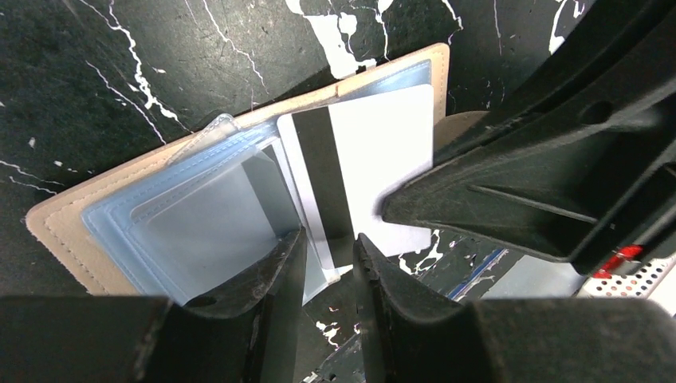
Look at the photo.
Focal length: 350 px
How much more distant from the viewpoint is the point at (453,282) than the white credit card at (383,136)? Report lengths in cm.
16.5cm.
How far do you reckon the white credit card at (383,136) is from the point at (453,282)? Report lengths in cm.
21.0cm.
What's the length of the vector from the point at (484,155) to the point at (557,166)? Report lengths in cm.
2.8cm.
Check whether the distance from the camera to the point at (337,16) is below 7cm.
No.
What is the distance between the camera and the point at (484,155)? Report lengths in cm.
12.7cm.
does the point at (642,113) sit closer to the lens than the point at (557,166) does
Yes.
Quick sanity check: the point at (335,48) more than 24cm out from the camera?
No.
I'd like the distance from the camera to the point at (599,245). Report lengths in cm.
13.1cm.
